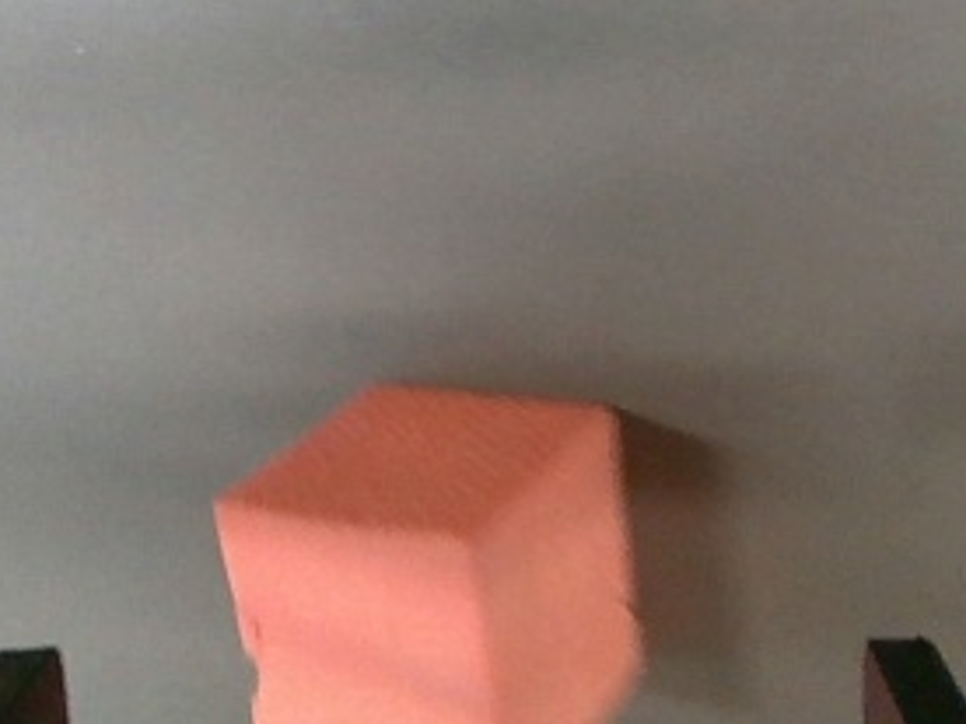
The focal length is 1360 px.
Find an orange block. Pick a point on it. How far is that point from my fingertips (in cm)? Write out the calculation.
Where the fingertips would meet: pixel (469, 666), depth ≈ 16.4 cm
Orange block: pixel (428, 568), depth ≈ 23.1 cm
Ahead = object depth - fingertip depth = 23.1 - 16.4 = 6.7 cm
Right of the fingertips ≈ -1.1 cm
Down from the fingertips ≈ 0.8 cm
Total distance = √(ahead² + right² + down²) = √(6.7² + (-1.1)² + 0.8²) = 6.8 cm
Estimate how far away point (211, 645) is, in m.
0.360
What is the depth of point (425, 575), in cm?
23.2
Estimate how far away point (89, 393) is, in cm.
35.4
